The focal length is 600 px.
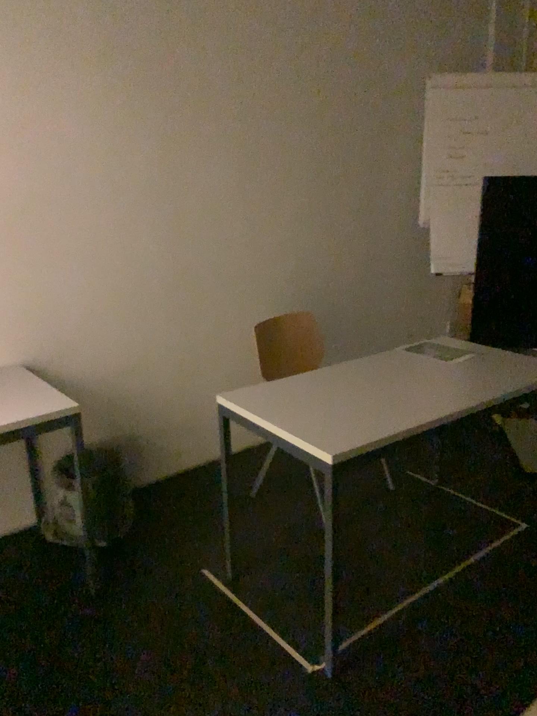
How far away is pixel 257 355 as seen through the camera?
2.82 meters

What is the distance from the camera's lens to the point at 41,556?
238 centimetres

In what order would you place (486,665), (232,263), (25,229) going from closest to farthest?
1. (486,665)
2. (25,229)
3. (232,263)

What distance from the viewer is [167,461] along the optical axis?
3000 mm

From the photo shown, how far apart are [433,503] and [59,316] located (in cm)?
183

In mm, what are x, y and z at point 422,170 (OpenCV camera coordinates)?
(891, -1032, 3443)

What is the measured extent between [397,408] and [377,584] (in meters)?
0.72

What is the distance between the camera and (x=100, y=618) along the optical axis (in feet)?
6.68

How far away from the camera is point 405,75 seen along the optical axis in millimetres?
3465

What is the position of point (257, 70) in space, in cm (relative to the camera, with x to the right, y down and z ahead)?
(-5, -134, 286)

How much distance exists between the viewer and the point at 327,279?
3428 mm

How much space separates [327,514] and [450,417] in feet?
1.64

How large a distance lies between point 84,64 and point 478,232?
1.98 metres

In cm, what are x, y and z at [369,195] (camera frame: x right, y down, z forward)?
(60, -90, 350)

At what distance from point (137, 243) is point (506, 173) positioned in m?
2.06

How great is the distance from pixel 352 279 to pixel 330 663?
2.25 meters

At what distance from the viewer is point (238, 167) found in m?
2.90

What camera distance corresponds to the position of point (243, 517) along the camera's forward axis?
262cm

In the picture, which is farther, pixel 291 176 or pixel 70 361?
pixel 291 176

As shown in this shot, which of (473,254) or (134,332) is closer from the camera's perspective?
(134,332)

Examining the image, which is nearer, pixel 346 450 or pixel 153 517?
pixel 346 450

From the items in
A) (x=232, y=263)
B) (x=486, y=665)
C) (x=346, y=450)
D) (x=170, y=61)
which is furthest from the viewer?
(x=232, y=263)

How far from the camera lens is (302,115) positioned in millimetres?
3080
